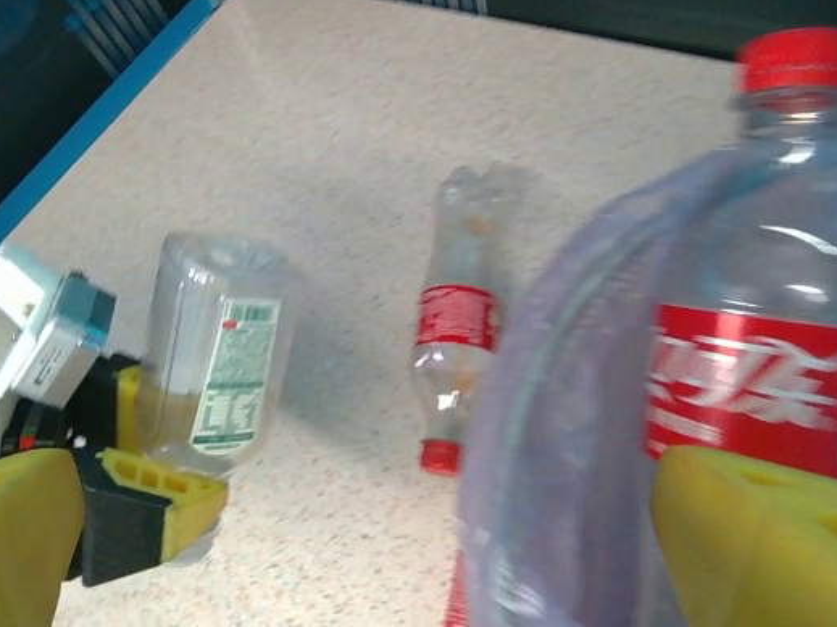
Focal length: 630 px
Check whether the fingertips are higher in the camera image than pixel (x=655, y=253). no
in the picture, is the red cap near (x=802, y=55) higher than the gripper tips yes
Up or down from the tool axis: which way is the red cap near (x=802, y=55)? up
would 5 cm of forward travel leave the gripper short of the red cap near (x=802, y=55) yes
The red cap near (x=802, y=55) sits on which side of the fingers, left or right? right
